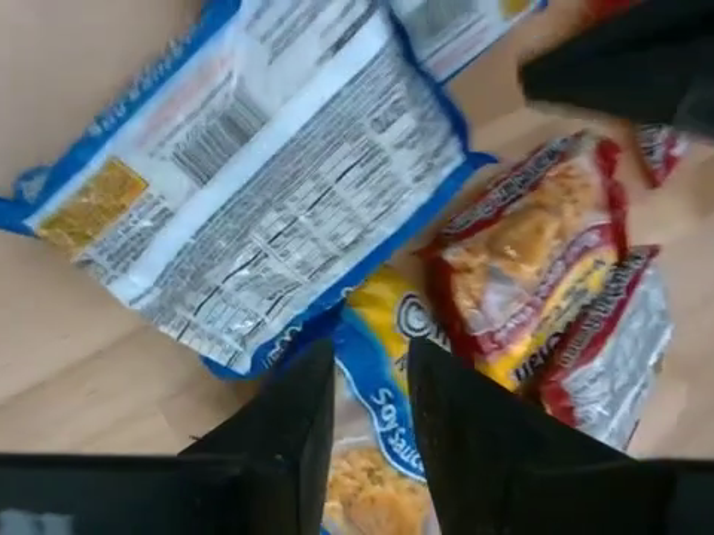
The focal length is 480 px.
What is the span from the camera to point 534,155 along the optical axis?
0.875ft

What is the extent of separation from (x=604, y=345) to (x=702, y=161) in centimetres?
19.3

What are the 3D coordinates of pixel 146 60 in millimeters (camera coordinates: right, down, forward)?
(-72, -71, 159)

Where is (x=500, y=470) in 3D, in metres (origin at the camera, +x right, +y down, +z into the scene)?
(0.018, 0.026, 0.062)

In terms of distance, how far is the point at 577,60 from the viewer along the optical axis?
13.0cm

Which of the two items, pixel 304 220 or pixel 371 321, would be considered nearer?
pixel 304 220

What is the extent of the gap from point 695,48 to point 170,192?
14.1 centimetres

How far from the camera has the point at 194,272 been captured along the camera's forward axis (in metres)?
0.156

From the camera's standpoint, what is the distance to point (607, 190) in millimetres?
265

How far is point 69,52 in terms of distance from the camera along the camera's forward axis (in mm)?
147

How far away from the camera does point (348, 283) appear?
191 millimetres

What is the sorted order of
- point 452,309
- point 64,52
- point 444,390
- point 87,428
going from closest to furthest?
point 444,390, point 64,52, point 87,428, point 452,309

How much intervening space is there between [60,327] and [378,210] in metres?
0.121

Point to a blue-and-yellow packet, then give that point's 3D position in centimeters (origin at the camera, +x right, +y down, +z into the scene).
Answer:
(368, 446), at (0.4, 7.5, 20.1)

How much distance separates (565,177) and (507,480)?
0.221 metres

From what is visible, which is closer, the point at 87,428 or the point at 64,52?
the point at 64,52

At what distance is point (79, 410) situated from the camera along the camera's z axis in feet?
0.568

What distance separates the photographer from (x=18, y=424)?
163 mm
